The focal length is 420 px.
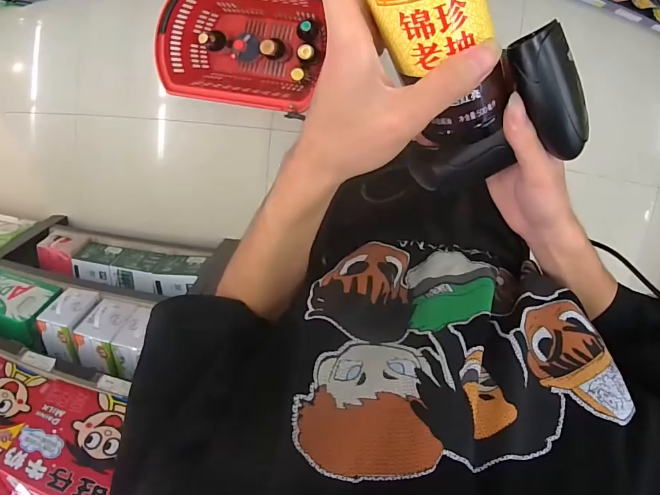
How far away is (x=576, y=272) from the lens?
30.9cm

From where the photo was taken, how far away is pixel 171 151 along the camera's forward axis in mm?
3475

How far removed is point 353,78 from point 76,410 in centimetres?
74.9

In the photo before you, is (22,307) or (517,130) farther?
(22,307)

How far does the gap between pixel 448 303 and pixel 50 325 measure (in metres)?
0.94

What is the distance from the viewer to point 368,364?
0.27m

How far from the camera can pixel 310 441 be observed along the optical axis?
0.21 m

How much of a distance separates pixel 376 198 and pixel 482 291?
0.17 m

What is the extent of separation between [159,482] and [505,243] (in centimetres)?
38.7

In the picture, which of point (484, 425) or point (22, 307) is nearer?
point (484, 425)

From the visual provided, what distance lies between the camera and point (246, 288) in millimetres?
344

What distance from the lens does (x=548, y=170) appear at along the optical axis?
24.8 cm

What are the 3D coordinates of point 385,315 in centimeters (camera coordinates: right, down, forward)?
(4.1, 5.2, 31.1)

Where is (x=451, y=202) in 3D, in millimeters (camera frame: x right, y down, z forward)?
(119, -43, 398)

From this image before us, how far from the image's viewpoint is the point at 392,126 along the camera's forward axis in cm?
21.2

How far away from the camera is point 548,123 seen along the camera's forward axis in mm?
225

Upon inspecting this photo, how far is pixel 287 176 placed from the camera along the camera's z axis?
0.28 m

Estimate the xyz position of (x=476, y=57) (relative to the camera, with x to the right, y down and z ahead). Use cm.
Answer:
(7.4, -9.7, 18.9)

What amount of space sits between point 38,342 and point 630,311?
3.830 ft

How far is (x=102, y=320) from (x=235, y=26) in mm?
880
